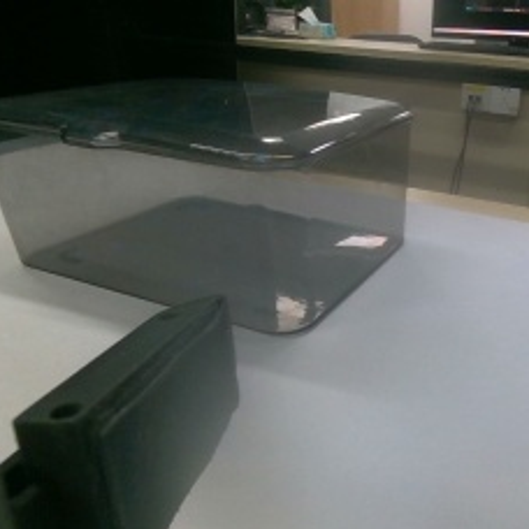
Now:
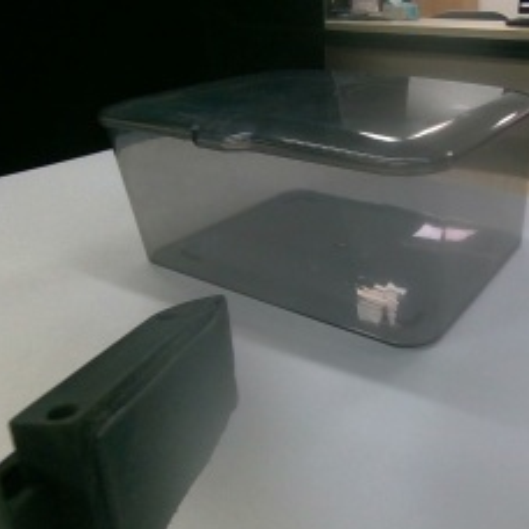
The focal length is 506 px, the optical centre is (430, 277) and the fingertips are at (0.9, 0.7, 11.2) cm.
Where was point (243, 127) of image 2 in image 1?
[113, 126]
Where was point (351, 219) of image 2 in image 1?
[235, 221]
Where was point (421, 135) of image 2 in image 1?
[287, 135]
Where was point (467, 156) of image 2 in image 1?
[332, 155]
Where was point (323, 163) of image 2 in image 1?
[188, 160]
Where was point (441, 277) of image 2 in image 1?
[315, 269]
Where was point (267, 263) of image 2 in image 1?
[147, 261]
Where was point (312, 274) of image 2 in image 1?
[191, 271]
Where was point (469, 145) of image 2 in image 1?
[334, 144]
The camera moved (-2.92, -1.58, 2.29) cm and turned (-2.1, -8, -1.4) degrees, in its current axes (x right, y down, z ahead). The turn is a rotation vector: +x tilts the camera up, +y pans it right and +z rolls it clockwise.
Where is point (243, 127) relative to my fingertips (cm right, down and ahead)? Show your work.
In image 1: (113, 126)
Lens distortion: small
With the camera's turn undone = (113, 126) rotated by (2.1, 8, 1.4) degrees = (205, 111)
Shift in x = 205 - 243 = -38 px
Pixels from centre = 205 - 430 = -225 px
Depth = (focal length × move right - pixels from centre × move ahead) / shift = (506 × (-2.92) - (-225) × 2.29) / (-38) = (-1477.52 - (-515.25)) / (-38) = -962.27 / (-38) = 25.3 cm
Right of the camera = (x - centre x) × depth / focal length = (243 - 430) × 25.3 / 506 = -9.4 cm
Down from the camera = (y - centre y) × depth / focal length = (127 - 277) × 25.3 / 506 = -7.5 cm
Offset = (right, down, depth) - fingertips = (-9.4, -7.5, 25.3) - (0.9, 0.7, 11.2) = (-10.3, -8.2, 14.1) cm
Between the fingers? no
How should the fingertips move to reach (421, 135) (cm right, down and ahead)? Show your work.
In image 1: (287, 135)
Lens distortion: small
With the camera's turn undone = (287, 135) rotated by (2.1, 8, 1.4) degrees = (363, 117)
Shift in x = 363 - 421 = -58 px
Pixels from centre = 363 - 430 = -67 px
Depth = (focal length × move right - pixels from centre × move ahead) / shift = (506 × (-2.92) - (-67) × 2.29) / (-58) = (-1477.52 - (-153.43)) / (-58) = -1324.09 / (-58) = 22.8 cm
Right of the camera = (x - centre x) × depth / focal length = (421 - 430) × 22.8 / 506 = -0.4 cm
Down from the camera = (y - centre y) × depth / focal length = (135 - 277) × 22.8 / 506 = -6.4 cm
Offset = (right, down, depth) - fingertips = (-0.4, -6.4, 22.8) - (0.9, 0.7, 11.2) = (-1.3, -7.1, 11.6) cm
Between the fingers? no
